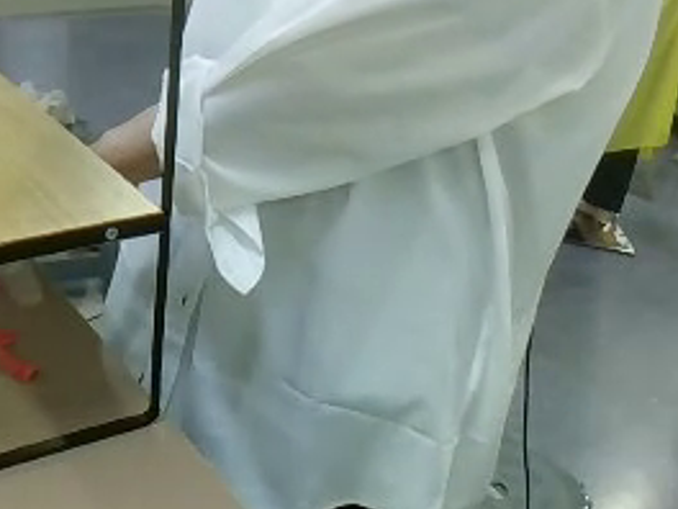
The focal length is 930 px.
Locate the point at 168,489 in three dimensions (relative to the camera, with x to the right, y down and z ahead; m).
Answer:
(-0.108, 0.150, 0.572)

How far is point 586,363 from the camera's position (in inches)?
97.01

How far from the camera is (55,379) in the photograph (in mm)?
653

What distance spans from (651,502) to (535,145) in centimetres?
162.1

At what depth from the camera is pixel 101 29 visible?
438.3cm

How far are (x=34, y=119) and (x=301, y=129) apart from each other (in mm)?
252

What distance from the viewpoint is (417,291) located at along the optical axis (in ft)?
2.101

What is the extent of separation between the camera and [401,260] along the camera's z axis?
2.089ft

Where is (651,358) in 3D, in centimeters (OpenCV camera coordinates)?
(90.0, 27.0, 255.9)

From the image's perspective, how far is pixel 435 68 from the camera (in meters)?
0.510

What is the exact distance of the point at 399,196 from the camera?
0.622 metres

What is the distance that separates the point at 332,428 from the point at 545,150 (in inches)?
10.18

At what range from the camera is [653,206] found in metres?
3.645

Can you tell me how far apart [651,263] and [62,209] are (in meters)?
2.875

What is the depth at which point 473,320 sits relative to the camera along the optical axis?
646 mm

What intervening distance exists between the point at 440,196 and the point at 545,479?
34.12 inches

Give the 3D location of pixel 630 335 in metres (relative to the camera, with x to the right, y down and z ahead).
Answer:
(0.864, 0.213, 2.651)
